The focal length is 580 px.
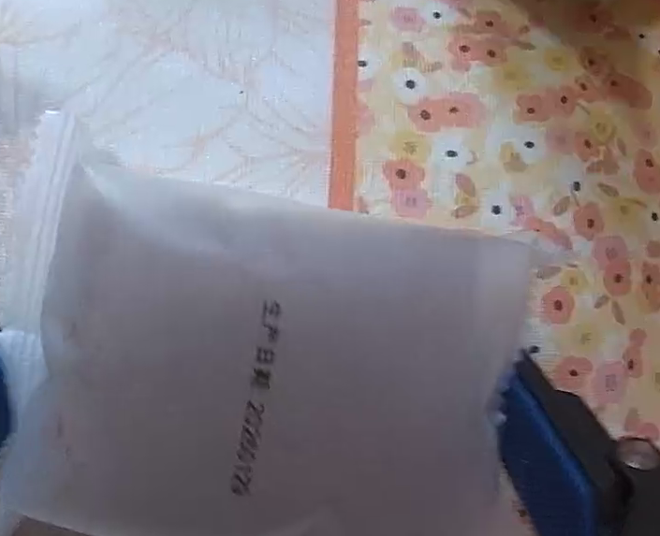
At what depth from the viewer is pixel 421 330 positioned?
0.10 m

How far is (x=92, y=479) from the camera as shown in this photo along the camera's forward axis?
93mm

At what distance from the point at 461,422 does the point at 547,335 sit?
0.127 feet

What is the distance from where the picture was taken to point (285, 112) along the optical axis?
4.88 inches

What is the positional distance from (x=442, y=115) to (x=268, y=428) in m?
0.08

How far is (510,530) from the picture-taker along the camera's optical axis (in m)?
0.10

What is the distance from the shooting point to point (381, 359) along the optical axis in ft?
0.32

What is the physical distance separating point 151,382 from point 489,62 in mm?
107

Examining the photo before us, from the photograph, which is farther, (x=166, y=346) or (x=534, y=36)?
(x=534, y=36)

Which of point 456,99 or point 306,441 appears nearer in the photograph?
point 306,441

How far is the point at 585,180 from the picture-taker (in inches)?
5.18

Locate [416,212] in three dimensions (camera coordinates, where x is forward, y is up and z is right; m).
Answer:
(0.125, 0.012, 0.019)

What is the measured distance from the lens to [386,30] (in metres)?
0.13

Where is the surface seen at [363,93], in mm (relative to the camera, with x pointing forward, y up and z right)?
(128, 40, 8)

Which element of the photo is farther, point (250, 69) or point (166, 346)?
point (250, 69)

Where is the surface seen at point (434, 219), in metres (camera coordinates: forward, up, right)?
(0.126, 0.010, 0.023)

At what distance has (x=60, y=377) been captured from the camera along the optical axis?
9.2cm

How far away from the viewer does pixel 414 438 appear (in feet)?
0.32

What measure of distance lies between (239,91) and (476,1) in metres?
0.07

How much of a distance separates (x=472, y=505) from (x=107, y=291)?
77 millimetres

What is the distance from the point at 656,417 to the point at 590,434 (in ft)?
0.20
